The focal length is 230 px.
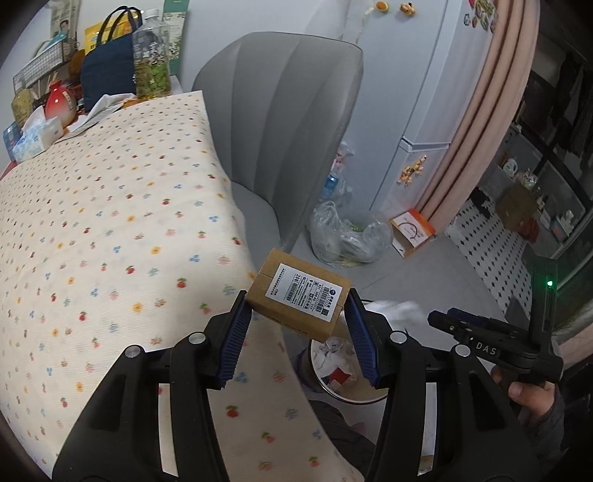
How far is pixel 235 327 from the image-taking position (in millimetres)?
90

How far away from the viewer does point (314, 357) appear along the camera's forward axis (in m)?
0.416

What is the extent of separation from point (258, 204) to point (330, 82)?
1.221 feet

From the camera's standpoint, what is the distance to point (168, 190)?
0.193 metres

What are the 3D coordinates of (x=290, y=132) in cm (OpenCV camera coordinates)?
(-1.4, -23.9, 48.3)

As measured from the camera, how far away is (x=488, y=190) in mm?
1957

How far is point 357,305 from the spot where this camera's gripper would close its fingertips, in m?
0.041

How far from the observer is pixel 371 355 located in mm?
71

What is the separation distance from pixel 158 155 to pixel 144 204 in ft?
0.300

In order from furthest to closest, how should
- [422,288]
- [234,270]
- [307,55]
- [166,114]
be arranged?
[422,288] → [307,55] → [166,114] → [234,270]

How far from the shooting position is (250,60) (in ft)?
1.506

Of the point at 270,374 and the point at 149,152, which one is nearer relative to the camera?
the point at 270,374

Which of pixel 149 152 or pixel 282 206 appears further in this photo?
pixel 282 206

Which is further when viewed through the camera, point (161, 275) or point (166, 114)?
point (166, 114)

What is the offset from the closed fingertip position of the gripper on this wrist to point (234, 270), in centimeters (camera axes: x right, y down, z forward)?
(-4.3, -1.2, 2.5)

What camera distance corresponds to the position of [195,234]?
6.56 inches

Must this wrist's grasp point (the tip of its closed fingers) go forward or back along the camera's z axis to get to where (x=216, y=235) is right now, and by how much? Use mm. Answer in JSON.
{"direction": "forward", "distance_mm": 39}

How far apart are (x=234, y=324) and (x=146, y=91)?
536mm

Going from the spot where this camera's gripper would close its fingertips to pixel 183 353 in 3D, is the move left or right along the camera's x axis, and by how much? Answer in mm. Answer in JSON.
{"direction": "left", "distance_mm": 40}

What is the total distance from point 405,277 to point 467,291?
19.39 inches

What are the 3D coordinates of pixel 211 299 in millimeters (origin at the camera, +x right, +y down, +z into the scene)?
(-55, 40, 137)

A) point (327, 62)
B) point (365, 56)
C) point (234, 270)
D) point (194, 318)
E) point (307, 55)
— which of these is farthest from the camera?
point (365, 56)

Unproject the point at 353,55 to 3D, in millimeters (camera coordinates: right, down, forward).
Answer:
(116, -366, 340)

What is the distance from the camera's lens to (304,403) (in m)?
0.110

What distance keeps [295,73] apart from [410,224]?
3.367ft

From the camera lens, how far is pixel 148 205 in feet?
0.581

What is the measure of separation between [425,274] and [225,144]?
3.762ft
